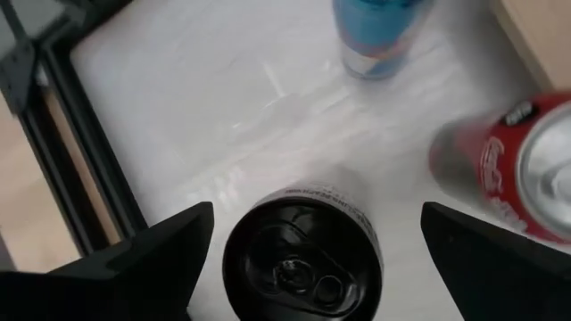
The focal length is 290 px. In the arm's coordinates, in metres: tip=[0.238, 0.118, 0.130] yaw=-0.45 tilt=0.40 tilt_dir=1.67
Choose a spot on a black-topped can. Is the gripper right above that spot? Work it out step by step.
Black-topped can: pixel (302, 268)
Spot straight below the gripper: (314, 213)
Offset right in the image ≈ -0.002 m
Offset up in the image ≈ -0.017 m
Image right, in the arm's axes = (cos(yaw), sin(yaw)) = (cos(-0.45), sin(-0.45)) = (0.900, -0.435)
Image up, in the arm's axes = (-sin(yaw), cos(yaw)) = (0.435, 0.900)
Move = offset right * image right + offset up * image up = -0.002 * (0.900, -0.435) + (-0.017) * (0.435, 0.900) = (-0.009, -0.014) m
Target = tip + move = (0.238, 0.118) + (-0.009, -0.014) = (0.229, 0.104) m
Length of the move = sqrt((-0.009)^2 + (-0.014)^2) = 0.017 m
Lined up (within 0.02 m)? 0.017 < 0.02, so yes
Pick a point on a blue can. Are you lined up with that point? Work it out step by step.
Blue can: pixel (379, 23)
Spot straight below the gripper: (314, 213)
Offset right in the image ≈ 0.027 m
Offset up in the image ≈ 0.081 m
Image right, in the arm's axes = (cos(yaw), sin(yaw)) = (cos(-0.45), sin(-0.45)) = (0.900, -0.435)
Image up, in the arm's axes = (-sin(yaw), cos(yaw)) = (0.435, 0.900)
Move = offset right * image right + offset up * image up = 0.027 * (0.900, -0.435) + 0.081 * (0.435, 0.900) = (0.060, 0.061) m
Target = tip + move = (0.238, 0.118) + (0.060, 0.061) = (0.298, 0.179) m
Length of the move = sqrt(0.060^2 + 0.061^2) = 0.086 m
Lined up (within 0.02 m)? 0.086 >= 0.02, so no
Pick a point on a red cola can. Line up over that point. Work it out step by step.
Red cola can: pixel (500, 155)
Spot straight below the gripper: (314, 213)
Offset right in the image ≈ 0.074 m
Offset up in the image ≈ 0.022 m
Image right, in the arm's axes = (cos(yaw), sin(yaw)) = (cos(-0.45), sin(-0.45)) = (0.900, -0.435)
Image up, in the arm's axes = (-sin(yaw), cos(yaw)) = (0.435, 0.900)
Move = offset right * image right + offset up * image up = 0.074 * (0.900, -0.435) + 0.022 * (0.435, 0.900) = (0.076, -0.012) m
Target = tip + move = (0.238, 0.118) + (0.076, -0.012) = (0.314, 0.106) m
Length of the move = sqrt(0.076^2 + (-0.012)^2) = 0.077 m
Lined up before the move (within 0.02 m)? 0.077 >= 0.02, so no
